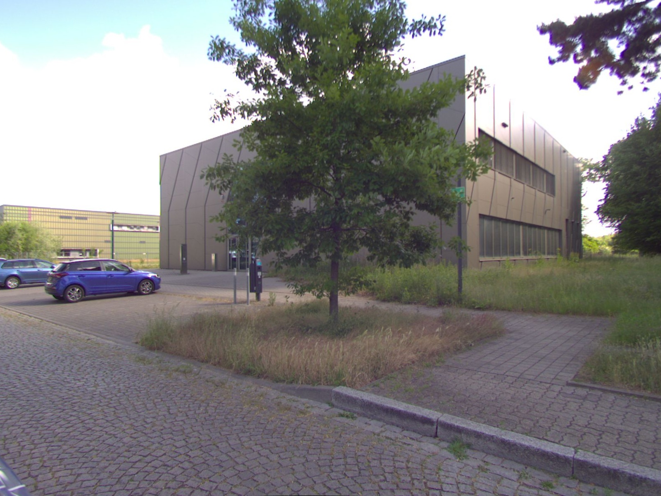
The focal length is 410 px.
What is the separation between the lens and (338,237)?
25.8 ft

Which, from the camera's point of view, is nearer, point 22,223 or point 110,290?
point 110,290

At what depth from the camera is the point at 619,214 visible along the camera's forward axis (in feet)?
150

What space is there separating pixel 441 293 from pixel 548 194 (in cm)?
2386

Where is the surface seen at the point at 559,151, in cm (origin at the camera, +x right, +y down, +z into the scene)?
(1866, -770, 3461)

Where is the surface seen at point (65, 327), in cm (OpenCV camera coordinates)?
(-635, 185, 959)

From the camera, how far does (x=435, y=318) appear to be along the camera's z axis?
889cm

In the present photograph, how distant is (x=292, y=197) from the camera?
7426 mm

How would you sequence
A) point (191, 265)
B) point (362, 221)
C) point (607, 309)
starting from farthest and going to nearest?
point (191, 265)
point (607, 309)
point (362, 221)

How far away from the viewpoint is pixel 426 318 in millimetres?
8831

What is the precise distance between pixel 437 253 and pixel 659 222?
40717 mm

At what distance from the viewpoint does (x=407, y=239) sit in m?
8.53

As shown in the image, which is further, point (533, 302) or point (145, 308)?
point (145, 308)

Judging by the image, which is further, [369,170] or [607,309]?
[607,309]

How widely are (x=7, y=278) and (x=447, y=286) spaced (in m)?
21.3

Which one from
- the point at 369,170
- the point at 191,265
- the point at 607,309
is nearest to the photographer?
the point at 369,170

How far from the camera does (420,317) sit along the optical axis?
874 cm

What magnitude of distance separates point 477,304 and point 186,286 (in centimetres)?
1392

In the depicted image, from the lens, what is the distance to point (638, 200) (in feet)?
138

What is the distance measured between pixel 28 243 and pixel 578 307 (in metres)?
71.8

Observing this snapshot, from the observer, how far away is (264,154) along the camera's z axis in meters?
7.26

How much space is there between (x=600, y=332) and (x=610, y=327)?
0.54 metres

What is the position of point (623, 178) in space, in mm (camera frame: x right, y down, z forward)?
(31132, -7181, 45519)
